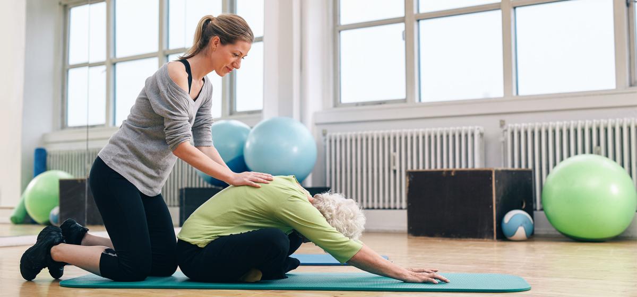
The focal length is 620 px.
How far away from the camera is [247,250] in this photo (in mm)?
1979

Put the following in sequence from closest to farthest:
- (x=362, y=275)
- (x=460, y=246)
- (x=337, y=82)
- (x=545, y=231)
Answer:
(x=362, y=275) < (x=460, y=246) < (x=545, y=231) < (x=337, y=82)

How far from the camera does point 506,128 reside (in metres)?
4.82

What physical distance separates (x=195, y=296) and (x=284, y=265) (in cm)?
42

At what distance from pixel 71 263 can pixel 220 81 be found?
3.53 m

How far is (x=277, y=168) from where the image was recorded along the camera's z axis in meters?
4.49

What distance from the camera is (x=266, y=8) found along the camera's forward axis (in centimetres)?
559

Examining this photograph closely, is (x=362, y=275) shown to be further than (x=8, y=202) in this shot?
No

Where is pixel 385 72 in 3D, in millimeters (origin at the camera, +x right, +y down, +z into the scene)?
(615, -698, 5688)

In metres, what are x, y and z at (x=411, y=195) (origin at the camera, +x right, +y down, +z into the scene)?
(0.70, 0.35, 4.62)

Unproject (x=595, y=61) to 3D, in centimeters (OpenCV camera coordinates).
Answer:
(217, -68, 482)

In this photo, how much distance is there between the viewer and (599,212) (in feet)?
12.8

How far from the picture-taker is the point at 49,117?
13.5ft

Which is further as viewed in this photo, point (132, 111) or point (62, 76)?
point (62, 76)

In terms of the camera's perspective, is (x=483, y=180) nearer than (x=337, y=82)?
Yes

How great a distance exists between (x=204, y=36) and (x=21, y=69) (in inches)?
91.8

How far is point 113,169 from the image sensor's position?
213 centimetres

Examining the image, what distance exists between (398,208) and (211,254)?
11.1 feet

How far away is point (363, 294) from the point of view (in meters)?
1.92

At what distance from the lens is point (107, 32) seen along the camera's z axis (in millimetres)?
4660

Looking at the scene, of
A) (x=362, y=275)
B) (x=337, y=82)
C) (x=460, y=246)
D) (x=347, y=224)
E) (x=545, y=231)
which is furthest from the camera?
(x=337, y=82)

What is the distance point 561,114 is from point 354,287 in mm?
3273

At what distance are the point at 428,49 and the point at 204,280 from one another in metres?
3.86
